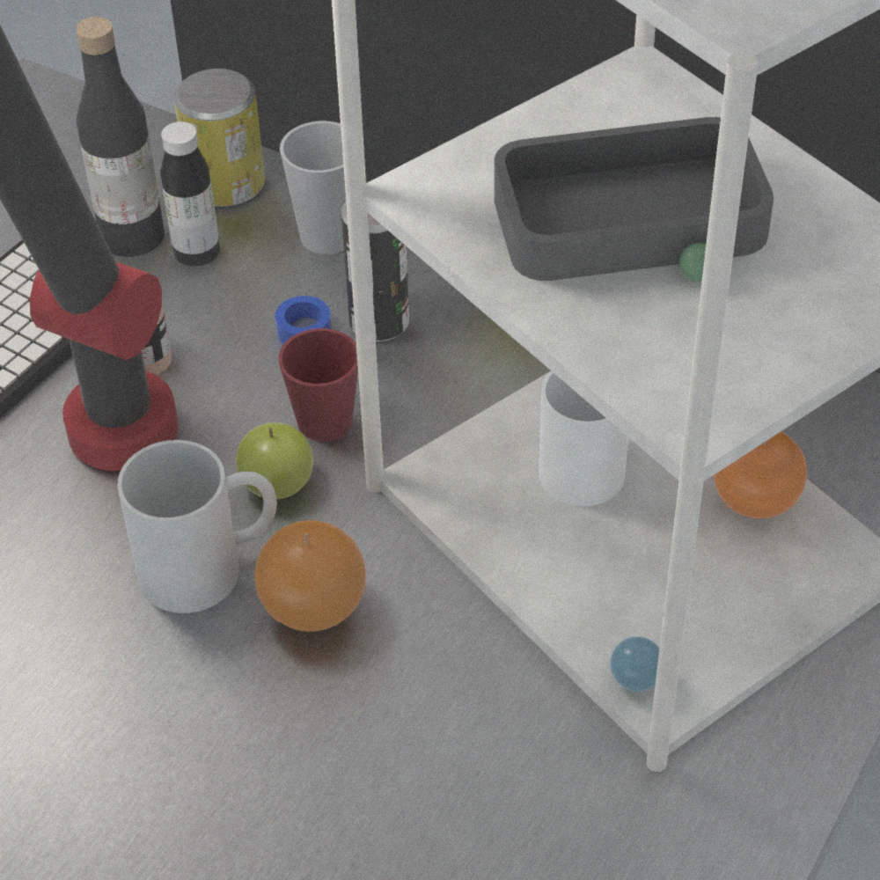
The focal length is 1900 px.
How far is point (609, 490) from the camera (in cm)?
150.5
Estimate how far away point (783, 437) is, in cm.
147.1
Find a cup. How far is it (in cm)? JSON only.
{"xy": [320, 366], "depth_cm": 158.2}
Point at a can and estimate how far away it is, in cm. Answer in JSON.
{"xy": [224, 131], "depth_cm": 171.1}
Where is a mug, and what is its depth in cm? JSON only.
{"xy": [191, 543], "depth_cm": 140.3}
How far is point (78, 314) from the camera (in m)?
1.45
